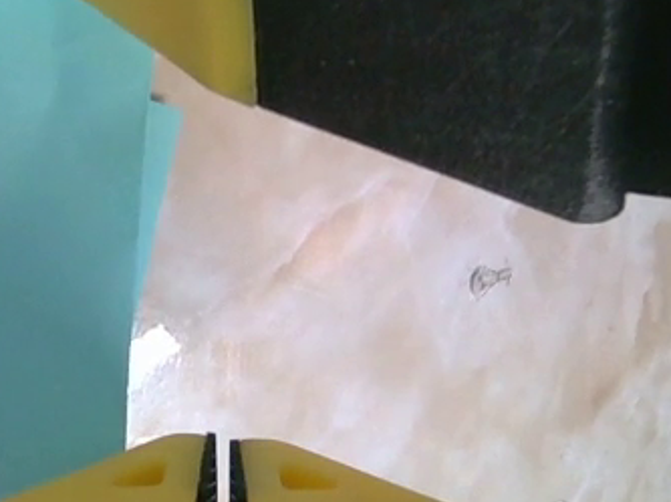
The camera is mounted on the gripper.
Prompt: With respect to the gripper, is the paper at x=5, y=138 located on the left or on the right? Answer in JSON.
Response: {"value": "left"}

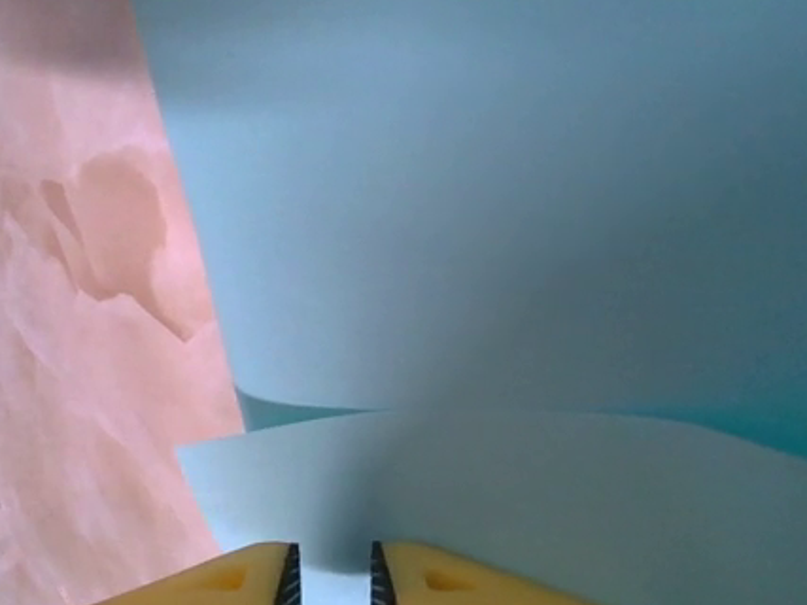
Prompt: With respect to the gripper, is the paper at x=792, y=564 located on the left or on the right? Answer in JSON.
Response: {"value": "right"}

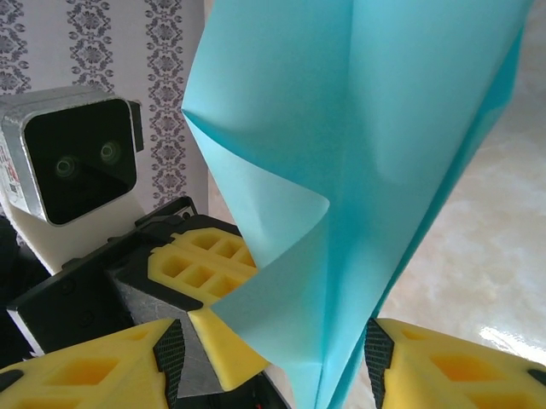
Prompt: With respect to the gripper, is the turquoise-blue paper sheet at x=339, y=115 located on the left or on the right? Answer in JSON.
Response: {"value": "right"}

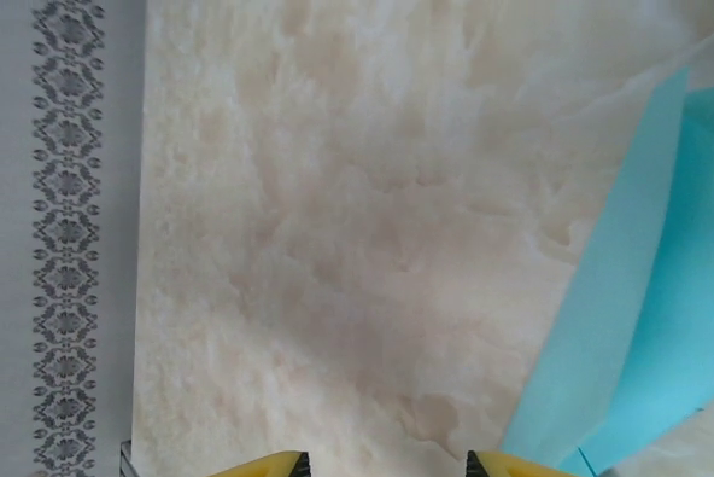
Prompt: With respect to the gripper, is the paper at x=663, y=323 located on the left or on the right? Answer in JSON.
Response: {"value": "right"}

